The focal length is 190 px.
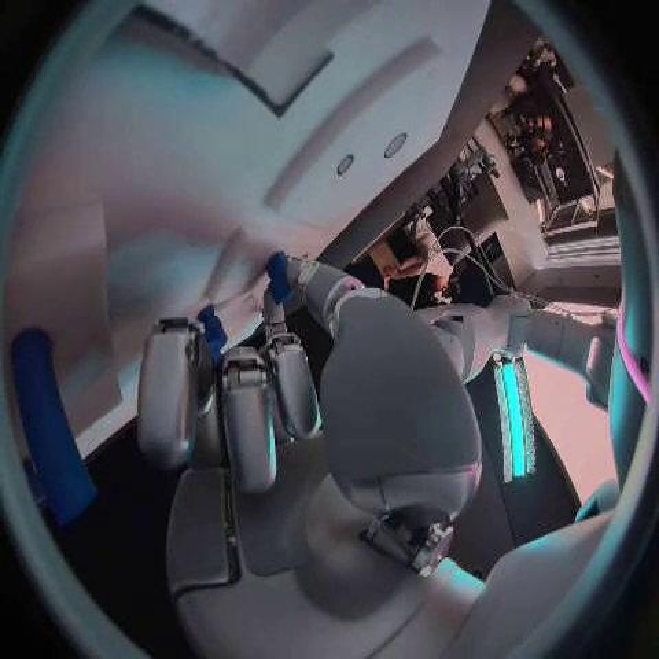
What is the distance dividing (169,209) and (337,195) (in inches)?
4.23

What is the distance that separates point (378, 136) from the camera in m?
0.083

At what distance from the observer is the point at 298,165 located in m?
0.076

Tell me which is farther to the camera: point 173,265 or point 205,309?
point 205,309

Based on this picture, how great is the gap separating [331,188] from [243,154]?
0.067 metres

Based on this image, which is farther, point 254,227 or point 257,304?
point 257,304

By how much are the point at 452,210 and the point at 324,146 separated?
0.701m

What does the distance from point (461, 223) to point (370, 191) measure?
608mm

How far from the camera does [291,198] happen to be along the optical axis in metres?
0.087

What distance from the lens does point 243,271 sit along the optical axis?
0.125m

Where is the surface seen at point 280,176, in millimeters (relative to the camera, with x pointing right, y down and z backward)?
(-21, -60, -78)

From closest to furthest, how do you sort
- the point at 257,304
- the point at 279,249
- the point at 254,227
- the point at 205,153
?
1. the point at 205,153
2. the point at 254,227
3. the point at 279,249
4. the point at 257,304

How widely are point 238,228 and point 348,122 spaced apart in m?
0.069

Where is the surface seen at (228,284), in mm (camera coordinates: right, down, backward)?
(-68, -26, -120)

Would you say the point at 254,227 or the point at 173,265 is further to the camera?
the point at 254,227

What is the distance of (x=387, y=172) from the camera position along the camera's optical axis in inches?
5.58

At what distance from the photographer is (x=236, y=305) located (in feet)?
0.571

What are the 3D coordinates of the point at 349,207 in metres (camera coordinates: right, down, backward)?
(0.024, -0.094, -0.163)

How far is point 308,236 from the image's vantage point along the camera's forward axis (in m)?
0.158

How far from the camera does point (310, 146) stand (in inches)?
2.78

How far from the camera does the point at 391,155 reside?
11.4 centimetres

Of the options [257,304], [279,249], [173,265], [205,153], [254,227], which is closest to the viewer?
[205,153]

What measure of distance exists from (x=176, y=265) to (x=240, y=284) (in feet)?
0.225
